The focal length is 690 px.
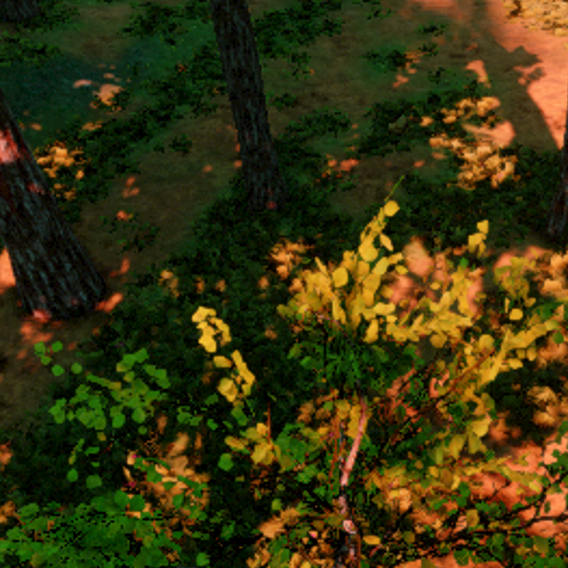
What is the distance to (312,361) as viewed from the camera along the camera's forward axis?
3316mm

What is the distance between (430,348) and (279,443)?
525 centimetres

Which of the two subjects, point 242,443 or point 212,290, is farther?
point 212,290

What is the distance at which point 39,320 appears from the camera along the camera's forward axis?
1220 cm

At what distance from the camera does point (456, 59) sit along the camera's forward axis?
56.2ft

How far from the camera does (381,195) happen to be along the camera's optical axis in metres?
13.4

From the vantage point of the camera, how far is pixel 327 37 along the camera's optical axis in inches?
742

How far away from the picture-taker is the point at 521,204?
12.3 metres

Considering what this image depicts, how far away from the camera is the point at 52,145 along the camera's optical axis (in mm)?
16470

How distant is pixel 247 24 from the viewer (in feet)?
38.3

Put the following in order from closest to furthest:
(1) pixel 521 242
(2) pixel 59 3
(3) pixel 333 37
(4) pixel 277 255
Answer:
(1) pixel 521 242
(4) pixel 277 255
(3) pixel 333 37
(2) pixel 59 3

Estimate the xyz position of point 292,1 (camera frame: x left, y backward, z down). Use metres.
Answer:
(-0.43, -21.04, -8.21)

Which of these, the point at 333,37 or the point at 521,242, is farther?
the point at 333,37

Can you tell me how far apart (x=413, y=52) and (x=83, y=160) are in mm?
8401

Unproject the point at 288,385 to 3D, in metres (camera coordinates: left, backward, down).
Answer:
(-0.12, -10.27, 1.53)

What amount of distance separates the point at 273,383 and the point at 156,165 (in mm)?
6804

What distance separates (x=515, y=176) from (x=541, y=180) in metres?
0.50

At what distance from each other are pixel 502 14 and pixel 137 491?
15654 mm

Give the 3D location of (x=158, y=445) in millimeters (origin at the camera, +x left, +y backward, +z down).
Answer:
(1677, -9885, 2296)

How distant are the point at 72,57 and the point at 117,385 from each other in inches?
594

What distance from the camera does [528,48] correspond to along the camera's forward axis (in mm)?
16855

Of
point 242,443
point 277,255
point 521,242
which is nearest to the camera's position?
point 242,443
